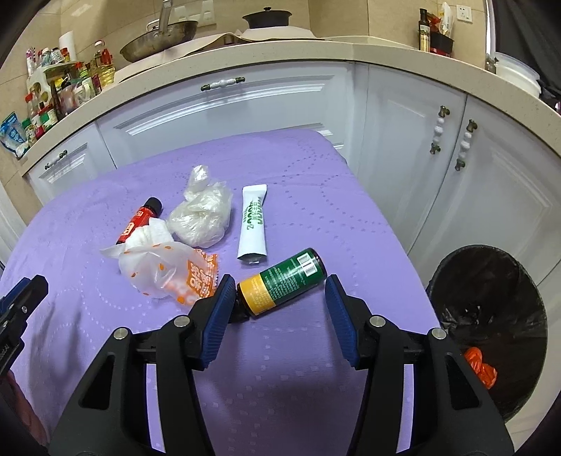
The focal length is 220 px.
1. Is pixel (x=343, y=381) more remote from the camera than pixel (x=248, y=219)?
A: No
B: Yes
A
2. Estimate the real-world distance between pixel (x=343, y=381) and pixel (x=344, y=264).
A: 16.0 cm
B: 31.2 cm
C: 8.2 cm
C
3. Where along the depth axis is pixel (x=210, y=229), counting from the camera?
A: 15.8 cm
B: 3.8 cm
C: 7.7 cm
A
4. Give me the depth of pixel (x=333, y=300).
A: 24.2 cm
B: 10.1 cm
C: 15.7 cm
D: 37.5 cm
B
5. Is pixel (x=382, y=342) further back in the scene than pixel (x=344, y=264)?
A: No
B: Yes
A
